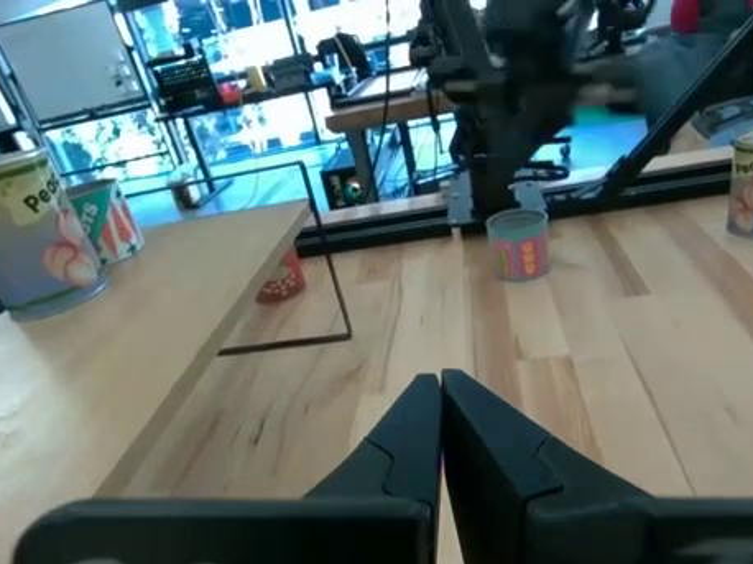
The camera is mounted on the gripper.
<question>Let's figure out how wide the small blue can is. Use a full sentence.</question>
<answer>Edge to edge, the small blue can spans 5.8 centimetres.</answer>
